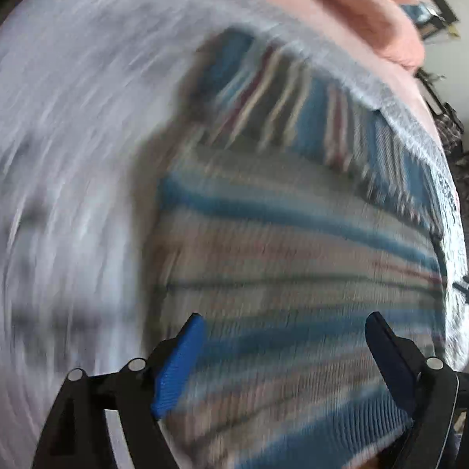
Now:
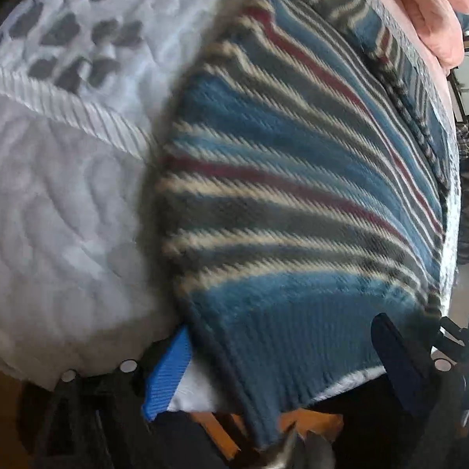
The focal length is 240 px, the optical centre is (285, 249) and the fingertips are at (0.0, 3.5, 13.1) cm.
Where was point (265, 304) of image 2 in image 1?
[269, 455]
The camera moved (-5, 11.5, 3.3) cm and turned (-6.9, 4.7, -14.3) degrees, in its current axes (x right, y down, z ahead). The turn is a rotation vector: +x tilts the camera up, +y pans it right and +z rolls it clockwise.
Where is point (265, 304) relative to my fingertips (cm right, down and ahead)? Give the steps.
In image 1: (269, 455)
Lens distortion: too large to triangulate
Depth ~ 13.1 cm
Right of the camera = (x - centre x) * depth / focal length = (265 - 285) * 13.1 / 240 = -1.1 cm
Down from the camera = (y - centre y) * depth / focal length = (304 - 249) * 13.1 / 240 = 3.0 cm
Offset = (right, down, depth) - fingertips = (-1.1, 3.0, 13.1) - (0.0, 3.5, 13.1) = (-1.1, -0.5, 0.0) cm
Between the fingers? yes
